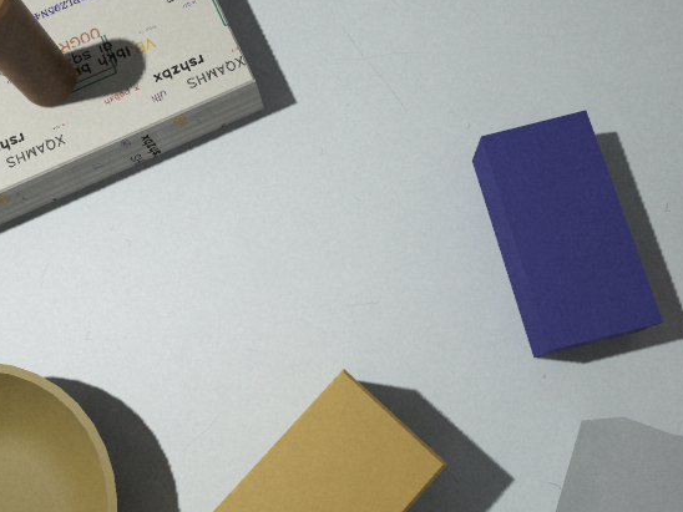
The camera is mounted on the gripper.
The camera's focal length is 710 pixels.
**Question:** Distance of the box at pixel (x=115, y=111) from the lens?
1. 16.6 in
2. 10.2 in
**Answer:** 2.

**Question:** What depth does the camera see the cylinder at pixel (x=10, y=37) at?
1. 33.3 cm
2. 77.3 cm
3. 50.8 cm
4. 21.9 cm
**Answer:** 4.

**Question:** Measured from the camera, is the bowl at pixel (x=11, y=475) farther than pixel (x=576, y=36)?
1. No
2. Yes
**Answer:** 1.

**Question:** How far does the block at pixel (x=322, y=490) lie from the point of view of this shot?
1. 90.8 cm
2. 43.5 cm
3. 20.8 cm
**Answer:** 3.

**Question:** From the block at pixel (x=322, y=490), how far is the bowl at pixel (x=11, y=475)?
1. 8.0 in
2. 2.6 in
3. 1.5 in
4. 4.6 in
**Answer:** 4.

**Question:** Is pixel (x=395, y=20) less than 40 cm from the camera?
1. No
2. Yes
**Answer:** 2.

